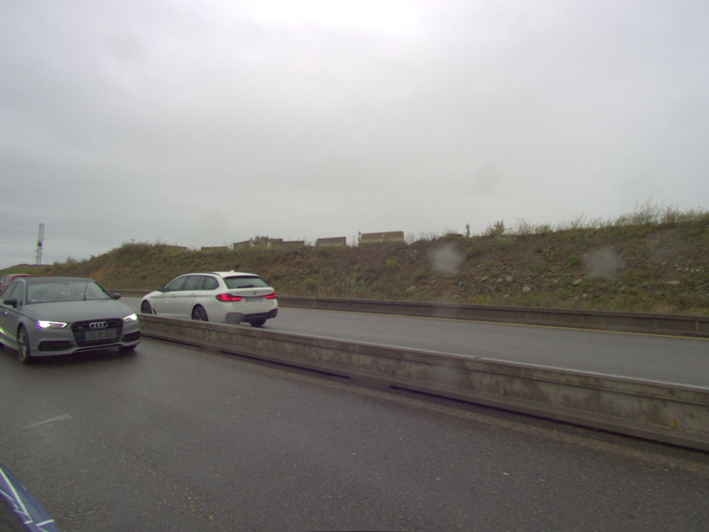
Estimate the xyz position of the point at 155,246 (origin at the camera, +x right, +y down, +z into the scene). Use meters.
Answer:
(-22.90, -2.15, 51.08)

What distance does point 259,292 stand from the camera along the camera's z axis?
9.52 m

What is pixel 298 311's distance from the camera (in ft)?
31.9

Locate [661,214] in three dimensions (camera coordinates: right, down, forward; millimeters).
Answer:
(13540, -2200, 19307)

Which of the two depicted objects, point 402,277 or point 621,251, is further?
point 402,277

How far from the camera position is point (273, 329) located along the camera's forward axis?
30.7 ft

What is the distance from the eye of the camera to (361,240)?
106 ft

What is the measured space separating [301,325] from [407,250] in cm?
1844

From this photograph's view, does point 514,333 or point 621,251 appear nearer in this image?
point 514,333

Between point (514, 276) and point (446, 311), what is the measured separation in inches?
322

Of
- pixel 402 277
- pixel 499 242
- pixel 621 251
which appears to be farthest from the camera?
pixel 402 277

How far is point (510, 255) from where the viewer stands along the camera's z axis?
22179 millimetres

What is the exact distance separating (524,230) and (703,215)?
24.8 feet

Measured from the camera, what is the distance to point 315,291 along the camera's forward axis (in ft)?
33.5

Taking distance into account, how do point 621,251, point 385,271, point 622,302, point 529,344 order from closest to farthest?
1. point 529,344
2. point 622,302
3. point 621,251
4. point 385,271

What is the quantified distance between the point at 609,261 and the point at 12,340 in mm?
20242

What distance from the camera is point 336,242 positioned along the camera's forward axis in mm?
34639

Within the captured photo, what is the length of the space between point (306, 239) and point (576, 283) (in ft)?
64.6

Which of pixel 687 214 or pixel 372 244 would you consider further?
pixel 372 244

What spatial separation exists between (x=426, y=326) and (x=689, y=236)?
13.2 meters

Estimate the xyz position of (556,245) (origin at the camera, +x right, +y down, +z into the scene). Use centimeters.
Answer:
(963, -95, 2090)

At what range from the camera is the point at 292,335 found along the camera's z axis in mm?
10480

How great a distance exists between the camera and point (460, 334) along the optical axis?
10334mm
